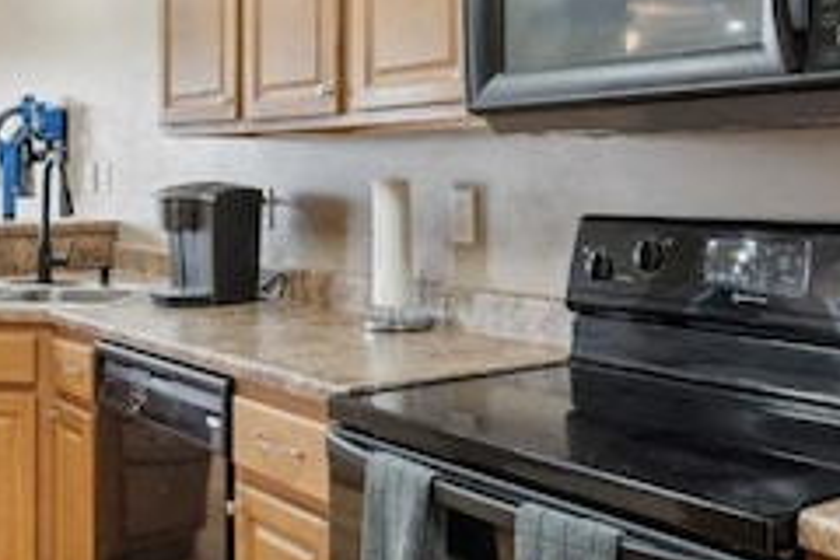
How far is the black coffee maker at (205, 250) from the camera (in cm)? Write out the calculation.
Edges: (211, 182), (211, 305)
Actual size ≈ 33.6 cm
Size in the image = 305 − 182 = 123 px
Focal length ≈ 1100 px
Depth = focal length × actual size ÷ size in the image = 1100 × 33.6 ÷ 123 = 300.5 cm
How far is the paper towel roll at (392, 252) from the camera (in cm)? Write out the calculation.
Edges: (392, 176), (392, 311)
Actual size ≈ 30.1 cm
Size in the image = 311 − 176 = 135 px
Depth = focal length × actual size ÷ size in the image = 1100 × 30.1 ÷ 135 = 245.3 cm
